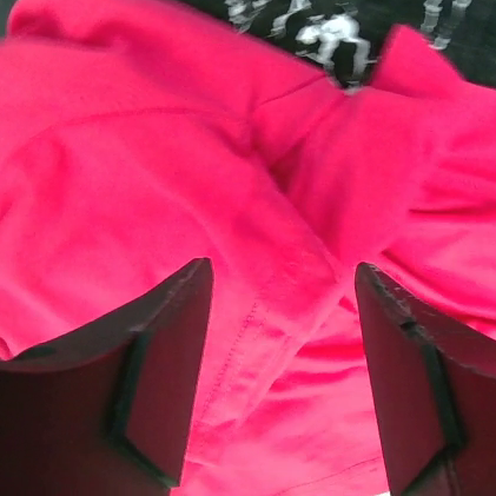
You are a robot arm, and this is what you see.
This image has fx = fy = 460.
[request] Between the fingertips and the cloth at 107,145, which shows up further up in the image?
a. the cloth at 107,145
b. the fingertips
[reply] a
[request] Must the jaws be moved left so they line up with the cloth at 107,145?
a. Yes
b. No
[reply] a
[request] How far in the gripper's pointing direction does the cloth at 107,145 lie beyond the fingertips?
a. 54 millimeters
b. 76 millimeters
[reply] a
